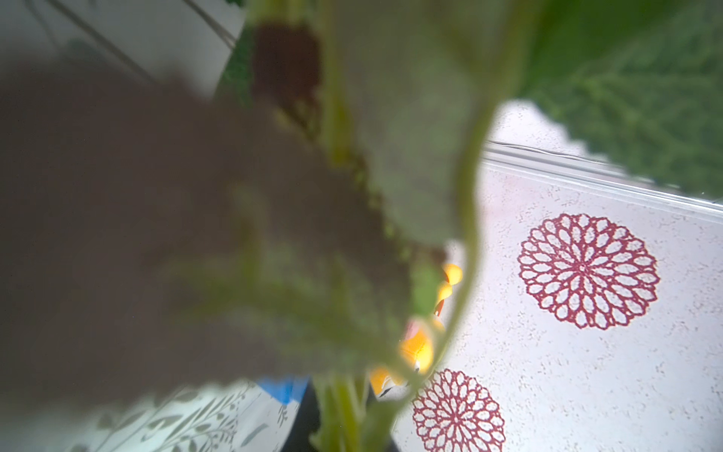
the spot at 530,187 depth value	539 mm
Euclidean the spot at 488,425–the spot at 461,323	175 mm
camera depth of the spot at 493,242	546 mm
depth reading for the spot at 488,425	488 mm
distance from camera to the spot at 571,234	500 mm
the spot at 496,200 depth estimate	558 mm
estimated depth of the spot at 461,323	537 mm
